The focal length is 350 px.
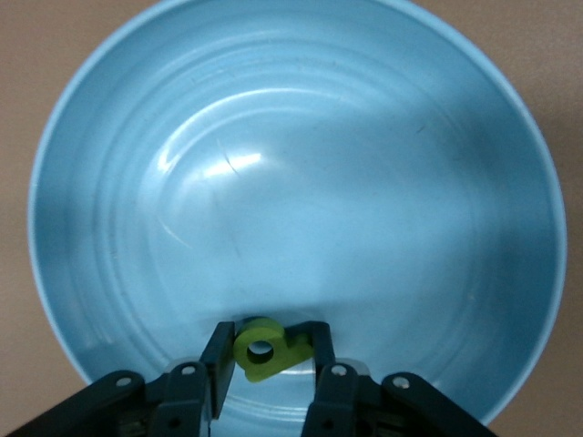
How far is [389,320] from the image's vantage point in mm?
151

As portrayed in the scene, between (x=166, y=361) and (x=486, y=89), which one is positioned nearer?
(x=486, y=89)

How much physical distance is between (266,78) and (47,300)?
0.421 ft

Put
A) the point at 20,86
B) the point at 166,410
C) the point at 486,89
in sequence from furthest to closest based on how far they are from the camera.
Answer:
the point at 20,86 > the point at 486,89 > the point at 166,410

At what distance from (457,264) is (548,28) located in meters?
0.09

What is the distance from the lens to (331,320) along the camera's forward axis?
15.5cm

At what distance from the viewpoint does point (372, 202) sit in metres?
0.14

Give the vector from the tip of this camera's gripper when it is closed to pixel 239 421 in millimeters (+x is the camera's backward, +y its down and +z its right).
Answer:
(-2, 32, -16)

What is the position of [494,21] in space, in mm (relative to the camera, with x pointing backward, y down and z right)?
(-127, -73, 72)

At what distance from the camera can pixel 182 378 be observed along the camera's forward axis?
0.11m

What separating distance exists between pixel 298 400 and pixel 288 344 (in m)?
0.03

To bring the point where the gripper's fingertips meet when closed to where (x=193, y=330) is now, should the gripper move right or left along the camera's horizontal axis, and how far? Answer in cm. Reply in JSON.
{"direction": "left", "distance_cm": 3.7}

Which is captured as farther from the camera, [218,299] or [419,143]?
[218,299]

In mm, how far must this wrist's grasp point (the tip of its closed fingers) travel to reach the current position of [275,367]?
14

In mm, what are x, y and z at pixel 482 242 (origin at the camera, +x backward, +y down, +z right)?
(-134, 8, 71)

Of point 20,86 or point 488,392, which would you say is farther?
point 20,86

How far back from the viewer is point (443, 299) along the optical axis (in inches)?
5.62

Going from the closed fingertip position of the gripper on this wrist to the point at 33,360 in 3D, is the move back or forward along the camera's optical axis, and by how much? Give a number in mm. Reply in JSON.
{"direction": "forward", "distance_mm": 24}

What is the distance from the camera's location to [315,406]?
92 millimetres

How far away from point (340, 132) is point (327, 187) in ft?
0.07

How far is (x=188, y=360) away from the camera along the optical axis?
0.12 metres

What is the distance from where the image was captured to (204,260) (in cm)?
15.7

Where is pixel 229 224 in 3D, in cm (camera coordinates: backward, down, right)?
(-15.2, 0.1, -2.8)

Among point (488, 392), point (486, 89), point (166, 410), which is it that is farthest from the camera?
point (488, 392)

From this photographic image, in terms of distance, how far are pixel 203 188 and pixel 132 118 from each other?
0.04 meters

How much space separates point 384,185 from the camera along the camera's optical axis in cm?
14.0

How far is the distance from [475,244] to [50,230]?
17.1cm
